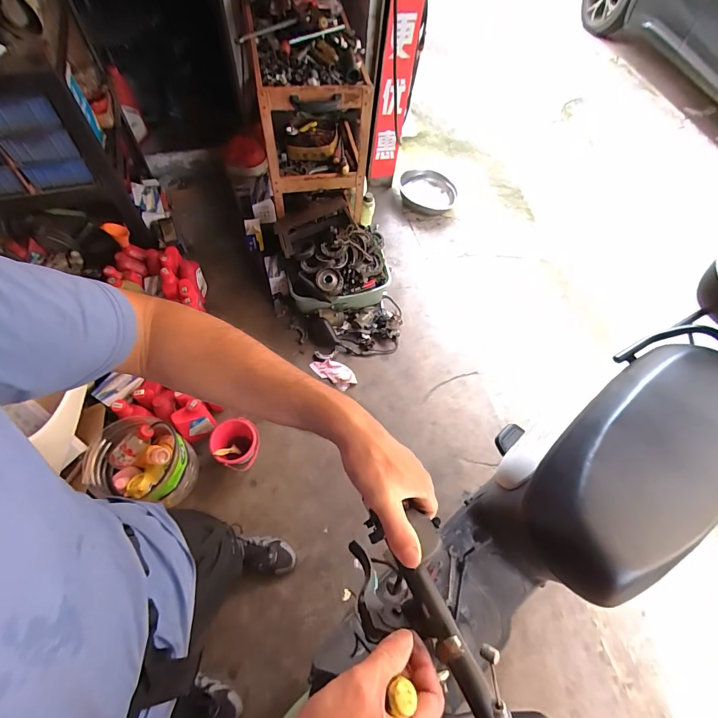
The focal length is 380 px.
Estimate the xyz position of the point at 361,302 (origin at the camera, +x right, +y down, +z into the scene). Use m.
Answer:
(0.010, -0.251, 1.679)

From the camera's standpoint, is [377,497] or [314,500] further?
[314,500]

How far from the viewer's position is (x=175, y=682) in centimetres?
36.1

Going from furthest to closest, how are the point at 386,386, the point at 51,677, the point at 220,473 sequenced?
the point at 386,386 > the point at 220,473 > the point at 51,677

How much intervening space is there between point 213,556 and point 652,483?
0.84 metres

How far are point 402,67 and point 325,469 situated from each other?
1739mm

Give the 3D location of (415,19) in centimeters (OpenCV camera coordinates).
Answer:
(23.3, -140.6, 156.0)

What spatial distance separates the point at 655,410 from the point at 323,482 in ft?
3.47

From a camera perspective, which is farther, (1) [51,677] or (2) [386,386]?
(2) [386,386]

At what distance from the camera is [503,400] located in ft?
5.59

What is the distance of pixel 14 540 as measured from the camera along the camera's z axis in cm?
20.9

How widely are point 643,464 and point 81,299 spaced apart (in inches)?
38.86

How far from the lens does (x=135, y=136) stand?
1.84 metres

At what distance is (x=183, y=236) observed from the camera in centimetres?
194.2

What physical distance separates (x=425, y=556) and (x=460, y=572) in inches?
32.17

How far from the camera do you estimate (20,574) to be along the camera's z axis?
0.21m

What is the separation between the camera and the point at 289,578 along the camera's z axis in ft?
4.14

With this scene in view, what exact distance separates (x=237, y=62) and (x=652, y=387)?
2.04m

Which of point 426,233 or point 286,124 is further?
point 426,233

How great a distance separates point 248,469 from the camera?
1.41 m

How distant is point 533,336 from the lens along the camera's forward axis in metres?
2.00

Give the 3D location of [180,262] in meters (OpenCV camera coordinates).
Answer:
(-0.731, -0.394, 1.543)

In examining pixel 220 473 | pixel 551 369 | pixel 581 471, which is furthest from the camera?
pixel 551 369
